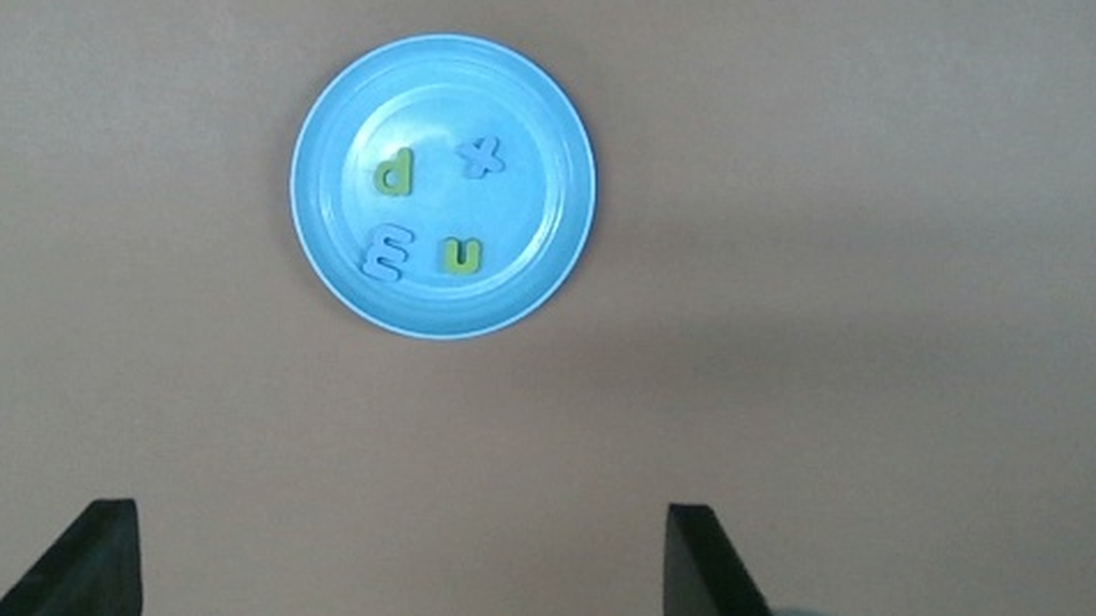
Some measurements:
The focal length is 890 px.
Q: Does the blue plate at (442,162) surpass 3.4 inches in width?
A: yep
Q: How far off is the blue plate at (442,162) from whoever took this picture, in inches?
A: Estimated at 23.8 inches.
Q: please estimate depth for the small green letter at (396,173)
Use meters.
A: Close to 0.602 meters.
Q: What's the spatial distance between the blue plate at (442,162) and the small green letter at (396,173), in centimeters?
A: Somewhere around 3.2 centimeters.
